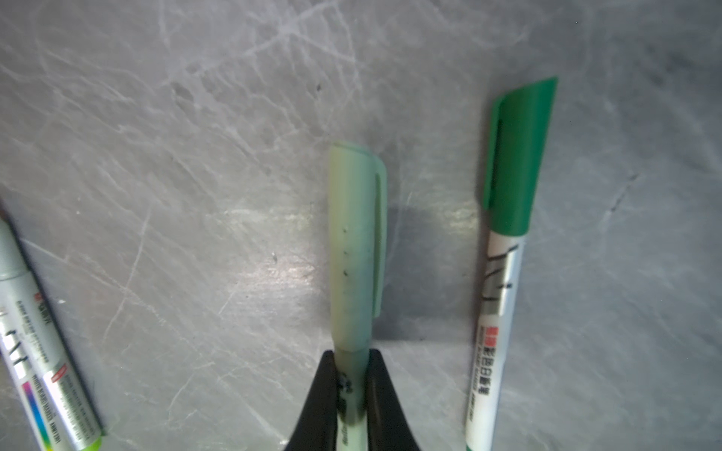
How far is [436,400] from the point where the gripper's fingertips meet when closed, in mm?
51

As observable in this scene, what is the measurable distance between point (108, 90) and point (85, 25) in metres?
0.018

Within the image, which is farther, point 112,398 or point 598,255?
point 112,398

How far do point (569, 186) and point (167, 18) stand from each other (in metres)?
0.138

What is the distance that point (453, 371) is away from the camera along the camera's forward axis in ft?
0.356

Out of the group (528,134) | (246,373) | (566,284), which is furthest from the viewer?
(246,373)

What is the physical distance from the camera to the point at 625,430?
0.109 m

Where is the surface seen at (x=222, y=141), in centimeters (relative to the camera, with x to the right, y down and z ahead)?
(-4.6, -2.5, 8.8)

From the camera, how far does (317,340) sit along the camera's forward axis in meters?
0.110

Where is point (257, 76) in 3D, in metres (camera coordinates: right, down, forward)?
(-0.031, -0.043, 0.081)

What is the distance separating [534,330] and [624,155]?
6.5cm

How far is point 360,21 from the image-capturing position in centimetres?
7.5

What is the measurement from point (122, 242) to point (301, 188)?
8.0cm

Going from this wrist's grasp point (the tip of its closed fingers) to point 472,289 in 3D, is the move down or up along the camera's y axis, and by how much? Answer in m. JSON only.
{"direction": "up", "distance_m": 0.025}

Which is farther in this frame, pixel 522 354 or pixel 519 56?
pixel 522 354

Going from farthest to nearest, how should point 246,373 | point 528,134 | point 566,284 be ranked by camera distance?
point 246,373 → point 566,284 → point 528,134

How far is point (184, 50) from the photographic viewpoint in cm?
8.1

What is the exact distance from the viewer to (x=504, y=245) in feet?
0.270

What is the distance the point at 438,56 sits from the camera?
0.075 metres

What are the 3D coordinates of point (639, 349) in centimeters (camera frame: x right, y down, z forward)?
(11.1, 4.8, 9.8)

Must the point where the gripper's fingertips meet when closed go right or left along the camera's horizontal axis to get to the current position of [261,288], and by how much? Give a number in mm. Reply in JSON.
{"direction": "left", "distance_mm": 37}

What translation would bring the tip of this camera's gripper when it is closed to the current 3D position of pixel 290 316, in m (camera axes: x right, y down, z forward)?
(-0.025, -0.012, 0.013)

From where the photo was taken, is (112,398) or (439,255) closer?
(439,255)

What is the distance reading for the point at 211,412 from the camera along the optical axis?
12.9 centimetres

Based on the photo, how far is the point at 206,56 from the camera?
8.1 cm

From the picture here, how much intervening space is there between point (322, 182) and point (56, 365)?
0.502 ft

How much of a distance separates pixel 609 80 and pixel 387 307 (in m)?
0.098
